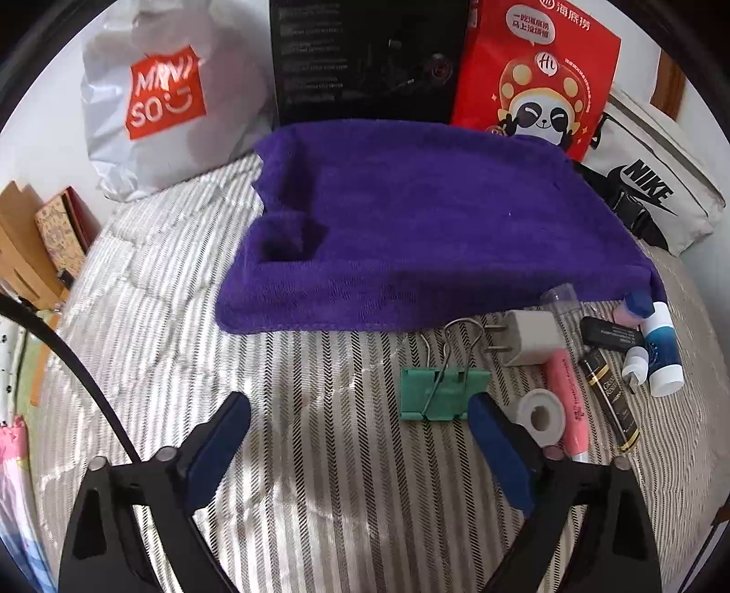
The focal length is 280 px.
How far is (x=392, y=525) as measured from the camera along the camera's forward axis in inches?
4.02

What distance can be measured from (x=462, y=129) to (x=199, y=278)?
0.970ft

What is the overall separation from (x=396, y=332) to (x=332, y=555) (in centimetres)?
12.2

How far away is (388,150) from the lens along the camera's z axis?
9.79 inches

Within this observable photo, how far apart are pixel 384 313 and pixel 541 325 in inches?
3.47

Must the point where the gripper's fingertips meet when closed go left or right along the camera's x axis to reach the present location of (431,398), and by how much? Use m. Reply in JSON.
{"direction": "right", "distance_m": 0.033}

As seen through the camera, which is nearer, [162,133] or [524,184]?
[162,133]

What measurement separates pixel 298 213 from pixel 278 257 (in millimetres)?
35

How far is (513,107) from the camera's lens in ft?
0.75

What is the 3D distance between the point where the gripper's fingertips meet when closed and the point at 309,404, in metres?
0.03

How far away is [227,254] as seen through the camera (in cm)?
18.5

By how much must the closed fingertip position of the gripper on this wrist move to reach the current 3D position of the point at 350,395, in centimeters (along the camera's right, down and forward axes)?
(-0.5, 0.4, 0.6)

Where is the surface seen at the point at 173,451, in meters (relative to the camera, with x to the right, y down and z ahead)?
(-0.057, 0.041, 0.064)

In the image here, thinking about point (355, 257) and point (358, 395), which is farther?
point (355, 257)

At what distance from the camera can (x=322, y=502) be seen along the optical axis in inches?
4.24

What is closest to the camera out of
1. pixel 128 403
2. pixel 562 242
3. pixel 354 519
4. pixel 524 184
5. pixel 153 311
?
pixel 354 519

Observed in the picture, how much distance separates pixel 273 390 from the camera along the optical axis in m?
0.14

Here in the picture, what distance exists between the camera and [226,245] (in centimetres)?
19.0

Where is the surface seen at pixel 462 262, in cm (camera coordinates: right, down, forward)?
(5.2, -2.8, 13.4)

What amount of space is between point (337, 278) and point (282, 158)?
0.14 meters

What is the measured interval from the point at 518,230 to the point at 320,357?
18.9cm

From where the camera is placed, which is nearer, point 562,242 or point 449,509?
point 449,509

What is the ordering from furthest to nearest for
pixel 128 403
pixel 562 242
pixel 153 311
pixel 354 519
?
pixel 562 242 > pixel 153 311 > pixel 128 403 > pixel 354 519

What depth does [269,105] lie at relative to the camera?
0.797ft

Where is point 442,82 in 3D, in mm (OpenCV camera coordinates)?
(94, -268, 227)

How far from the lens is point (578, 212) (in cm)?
22.7

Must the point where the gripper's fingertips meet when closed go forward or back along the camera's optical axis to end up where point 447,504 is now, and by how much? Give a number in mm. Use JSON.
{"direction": "back", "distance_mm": 24}
